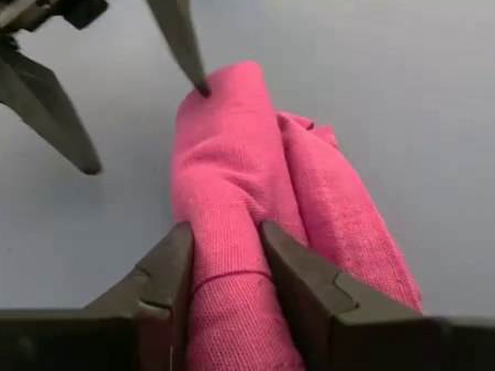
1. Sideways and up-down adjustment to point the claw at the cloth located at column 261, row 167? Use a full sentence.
The gripper is lined up with the cloth once it moves 1.0 centimetres to the right and 2.0 centimetres up.
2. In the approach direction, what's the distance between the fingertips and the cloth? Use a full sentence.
Along where the gripper points, the separation between its tips and the cloth is 0.7 centimetres.
